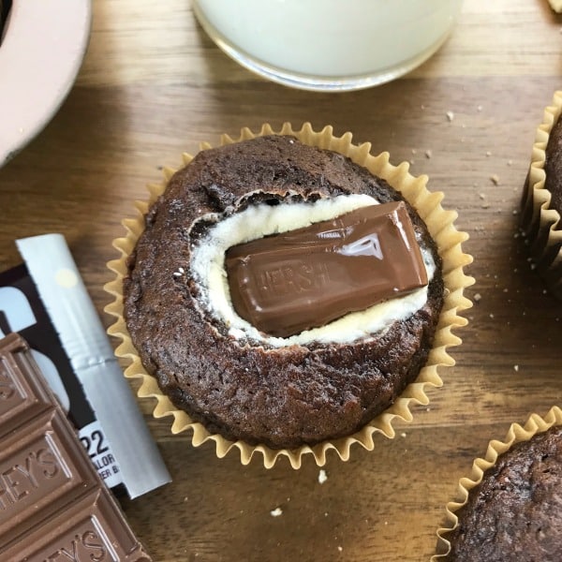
(1) Do you know how wide the brown paper cupcake liner at [441, 336] is?
Solution: 7.0cm
(2) Length of the straight line joining the milk chocolate piece at [325, 269] and the brown paper cupcake liner at [441, 336]?
Solution: 3.0cm
(3) camera to the milk chocolate piece at [325, 269] distance pls
Solution: 19.6cm
(4) Could a parallel gripper set to 10cm close around the chocolate cupcake at [266, 338]? Write 1 for yes and 0 for no.
Solution: 1
(5) Please, the length of the milk chocolate piece at [325, 269]?
Solution: 3.4cm
